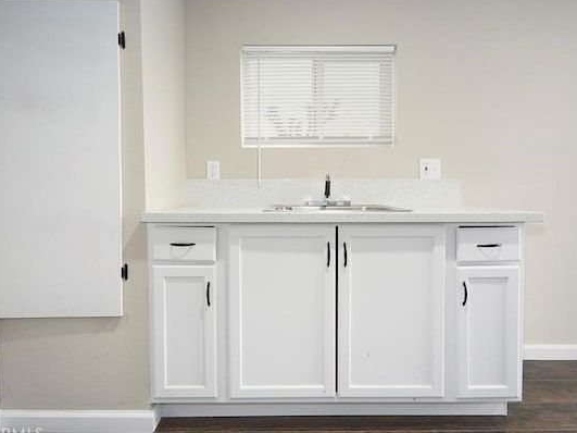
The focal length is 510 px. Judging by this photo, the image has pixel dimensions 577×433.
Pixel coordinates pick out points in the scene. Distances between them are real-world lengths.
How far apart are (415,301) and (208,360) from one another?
2.96 ft

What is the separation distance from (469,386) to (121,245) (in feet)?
5.14

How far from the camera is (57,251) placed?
204cm

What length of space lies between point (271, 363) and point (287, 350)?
0.29ft

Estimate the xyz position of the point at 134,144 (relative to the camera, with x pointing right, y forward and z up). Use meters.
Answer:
(-0.63, 2.07, 0.30)

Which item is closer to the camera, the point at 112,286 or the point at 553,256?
the point at 112,286

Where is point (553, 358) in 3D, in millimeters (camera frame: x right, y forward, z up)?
(1537, 2935, -822)

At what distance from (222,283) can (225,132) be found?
1054mm

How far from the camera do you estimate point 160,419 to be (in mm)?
2243

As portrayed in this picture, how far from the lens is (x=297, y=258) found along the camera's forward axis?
212 centimetres

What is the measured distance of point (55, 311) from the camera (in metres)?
2.05

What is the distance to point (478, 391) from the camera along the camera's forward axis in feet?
7.00

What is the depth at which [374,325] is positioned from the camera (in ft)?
6.97

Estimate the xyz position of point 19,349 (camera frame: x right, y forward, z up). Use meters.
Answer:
(-1.11, 2.10, -0.55)

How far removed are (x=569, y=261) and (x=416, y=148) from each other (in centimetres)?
112

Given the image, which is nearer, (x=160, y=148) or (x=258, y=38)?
(x=160, y=148)

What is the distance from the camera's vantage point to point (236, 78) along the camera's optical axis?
284 cm

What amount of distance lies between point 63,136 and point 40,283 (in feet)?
1.95

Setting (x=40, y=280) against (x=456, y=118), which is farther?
(x=456, y=118)

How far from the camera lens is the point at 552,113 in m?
2.88

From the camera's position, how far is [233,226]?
2.11 m
